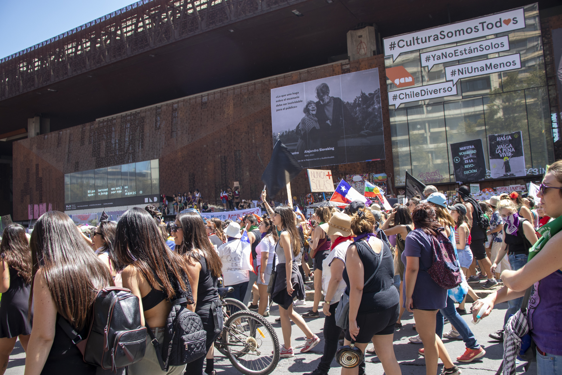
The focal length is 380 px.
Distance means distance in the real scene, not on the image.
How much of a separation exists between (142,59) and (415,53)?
1839 centimetres

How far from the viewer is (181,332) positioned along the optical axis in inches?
96.6

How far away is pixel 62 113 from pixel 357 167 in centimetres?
3122

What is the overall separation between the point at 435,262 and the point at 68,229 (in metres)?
2.94

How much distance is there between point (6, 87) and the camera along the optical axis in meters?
32.7

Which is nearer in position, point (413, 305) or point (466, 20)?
point (413, 305)

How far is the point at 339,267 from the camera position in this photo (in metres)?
3.63

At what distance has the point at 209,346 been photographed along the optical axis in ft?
10.9

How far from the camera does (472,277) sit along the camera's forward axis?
768 cm

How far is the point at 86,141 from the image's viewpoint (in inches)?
1326

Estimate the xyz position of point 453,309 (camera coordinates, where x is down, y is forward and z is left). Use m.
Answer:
(1.24, 3.87, -1.76)

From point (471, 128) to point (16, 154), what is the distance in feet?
134

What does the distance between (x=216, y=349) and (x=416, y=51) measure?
19.4 metres

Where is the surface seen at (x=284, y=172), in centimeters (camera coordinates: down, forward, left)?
(-38, 955, -9)

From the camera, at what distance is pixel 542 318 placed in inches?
75.9

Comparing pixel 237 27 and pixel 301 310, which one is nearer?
pixel 301 310

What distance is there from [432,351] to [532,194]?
6.21 m

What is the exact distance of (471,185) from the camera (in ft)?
62.0

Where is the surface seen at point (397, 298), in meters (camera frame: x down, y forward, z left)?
(0.94, 3.20, -0.98)

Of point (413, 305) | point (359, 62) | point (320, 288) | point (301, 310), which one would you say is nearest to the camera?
point (413, 305)

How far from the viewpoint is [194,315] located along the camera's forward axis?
257 cm

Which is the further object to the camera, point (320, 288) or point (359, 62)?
point (359, 62)

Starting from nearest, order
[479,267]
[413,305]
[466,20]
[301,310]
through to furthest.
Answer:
[413,305], [301,310], [479,267], [466,20]
